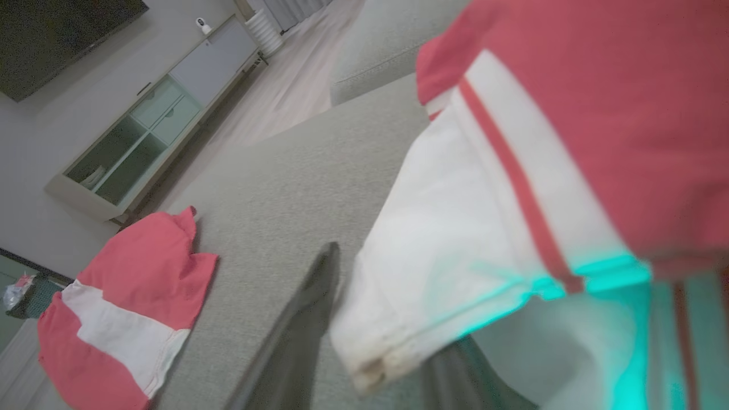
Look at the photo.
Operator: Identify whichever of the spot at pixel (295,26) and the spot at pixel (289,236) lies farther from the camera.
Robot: spot at pixel (295,26)
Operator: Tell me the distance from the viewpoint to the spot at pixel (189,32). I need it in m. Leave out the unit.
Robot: 2.45
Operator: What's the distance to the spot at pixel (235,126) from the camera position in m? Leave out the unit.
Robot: 1.99
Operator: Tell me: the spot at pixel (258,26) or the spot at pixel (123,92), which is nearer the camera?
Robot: spot at pixel (123,92)
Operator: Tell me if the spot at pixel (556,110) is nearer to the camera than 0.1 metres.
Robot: Yes
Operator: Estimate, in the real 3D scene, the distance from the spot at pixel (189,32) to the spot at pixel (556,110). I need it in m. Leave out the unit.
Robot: 3.37
